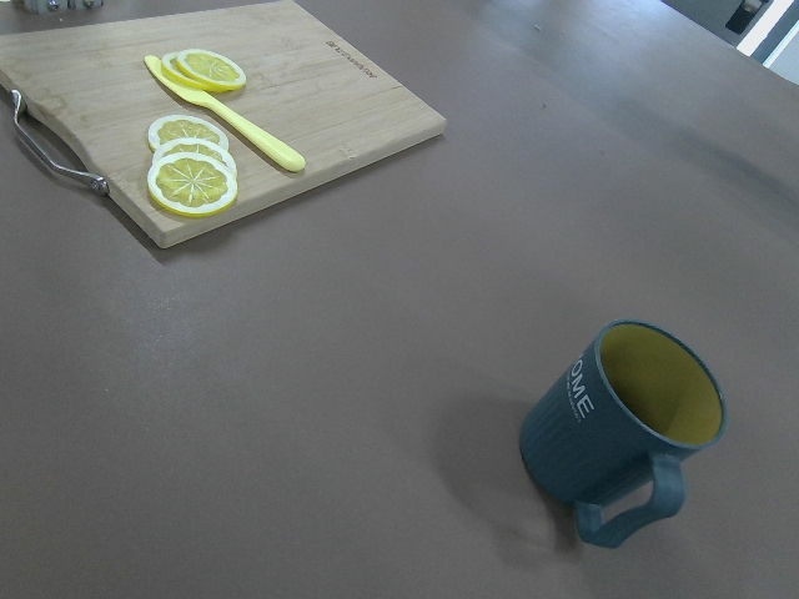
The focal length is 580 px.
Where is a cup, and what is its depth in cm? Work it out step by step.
Position in the image: (603, 448)
Edge pixels: (566, 502), (697, 356)
Span in pixels = √((697 - 566)² + (502 - 356)²) = 196 px
Real span ≈ 11.6 cm
Depth = focal length × real span / span in pixels = 580 × 11.6 / 196 = 34.3 cm
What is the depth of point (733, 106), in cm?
96.8
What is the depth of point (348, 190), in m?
0.492
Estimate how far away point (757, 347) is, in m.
0.541
